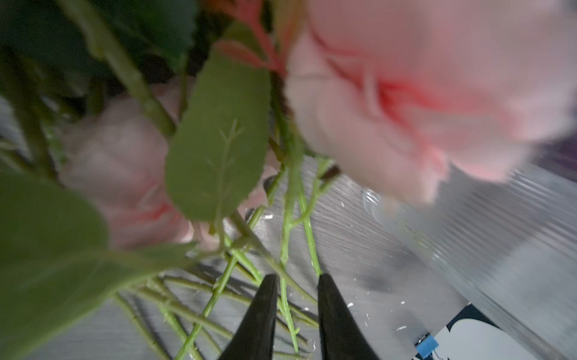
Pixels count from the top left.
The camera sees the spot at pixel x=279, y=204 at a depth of 5.5in.
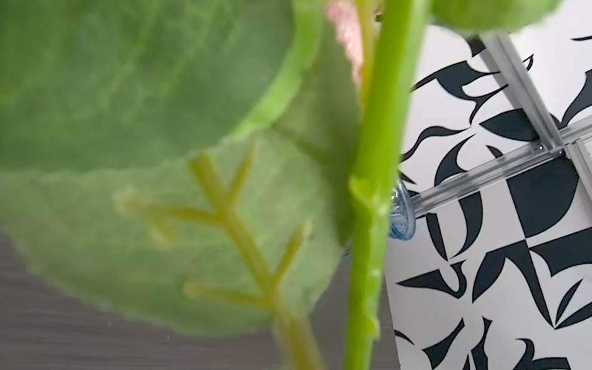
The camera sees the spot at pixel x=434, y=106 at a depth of 27.8in.
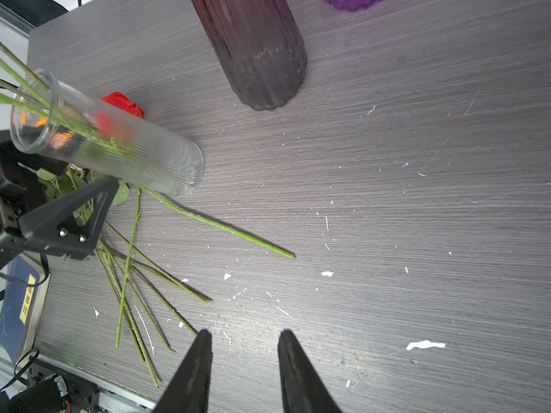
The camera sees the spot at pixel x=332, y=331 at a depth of 11.1in.
